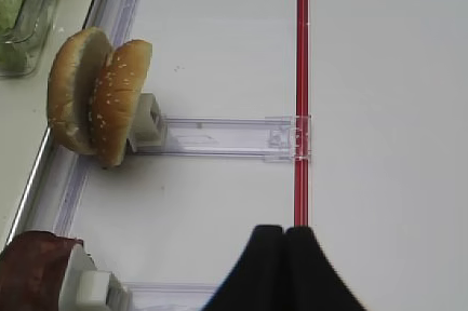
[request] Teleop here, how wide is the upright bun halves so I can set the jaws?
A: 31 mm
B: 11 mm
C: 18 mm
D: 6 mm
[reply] A
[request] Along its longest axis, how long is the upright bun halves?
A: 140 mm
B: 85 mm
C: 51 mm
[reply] B
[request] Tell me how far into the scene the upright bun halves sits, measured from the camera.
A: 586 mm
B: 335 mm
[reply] B
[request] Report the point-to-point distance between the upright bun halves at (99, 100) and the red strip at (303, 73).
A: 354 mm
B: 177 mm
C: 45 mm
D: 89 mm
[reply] B
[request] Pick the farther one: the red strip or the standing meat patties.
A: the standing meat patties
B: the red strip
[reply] B
